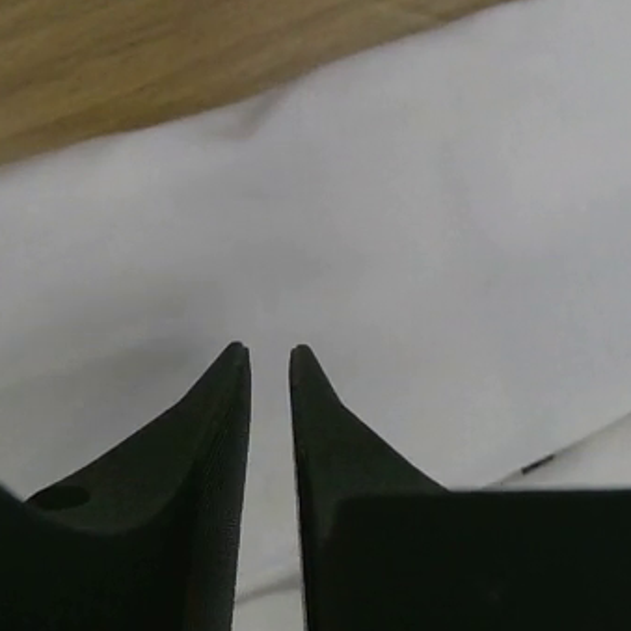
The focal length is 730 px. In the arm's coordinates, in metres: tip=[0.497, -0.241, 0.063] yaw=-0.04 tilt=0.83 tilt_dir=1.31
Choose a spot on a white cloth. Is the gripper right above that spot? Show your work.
White cloth: pixel (529, 213)
Where the gripper would land: (237, 330)
Error right in the image ≈ 0.081 m
Error up in the image ≈ 0.029 m
Image right, in the arm's axes = (cos(yaw), sin(yaw)) = (cos(-0.04), sin(-0.04)) = (0.999, -0.040)
Image up, in the arm's axes = (-sin(yaw), cos(yaw)) = (0.040, 0.999)
Move = error right × image right + error up × image up = 0.081 × (0.999, -0.040) + 0.029 × (0.040, 0.999) = (0.082, 0.026) m
Target = tip + move = (0.497, -0.241) + (0.082, 0.026) = (0.579, -0.215) m
Length of the move = √(0.082² + 0.026²) = 0.086 m
Lined up (within 0.02 m)? 0.086 ≥ 0.02, so no
